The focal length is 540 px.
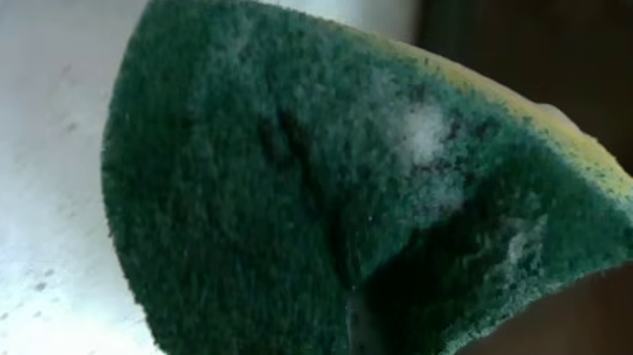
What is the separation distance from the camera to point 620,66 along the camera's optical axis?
7.85 inches

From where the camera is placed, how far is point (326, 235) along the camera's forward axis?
7.7 centimetres

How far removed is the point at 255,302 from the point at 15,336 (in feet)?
0.424

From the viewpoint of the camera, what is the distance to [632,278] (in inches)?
7.72

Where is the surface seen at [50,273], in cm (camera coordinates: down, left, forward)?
(3.0, 8.4, 17.0)

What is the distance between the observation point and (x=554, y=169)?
0.249 feet

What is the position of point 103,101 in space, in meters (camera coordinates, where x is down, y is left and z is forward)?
(-0.024, 0.067, 0.175)

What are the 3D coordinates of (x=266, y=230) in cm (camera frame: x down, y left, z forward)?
(0.8, 0.7, 7.8)

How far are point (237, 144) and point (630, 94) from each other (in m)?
0.178

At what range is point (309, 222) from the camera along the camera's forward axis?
0.077 metres

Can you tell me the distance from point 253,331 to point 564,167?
0.166 ft

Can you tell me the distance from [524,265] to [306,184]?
0.033 meters

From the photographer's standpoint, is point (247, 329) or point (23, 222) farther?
point (23, 222)

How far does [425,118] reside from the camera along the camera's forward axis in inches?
3.09

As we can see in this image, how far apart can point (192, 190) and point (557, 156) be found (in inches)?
2.10

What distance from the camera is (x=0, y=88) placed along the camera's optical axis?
17.1 cm

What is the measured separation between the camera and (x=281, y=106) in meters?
0.079

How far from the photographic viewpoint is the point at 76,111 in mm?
173

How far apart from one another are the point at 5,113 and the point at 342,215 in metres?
0.140

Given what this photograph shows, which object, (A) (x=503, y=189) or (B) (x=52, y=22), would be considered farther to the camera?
(B) (x=52, y=22)
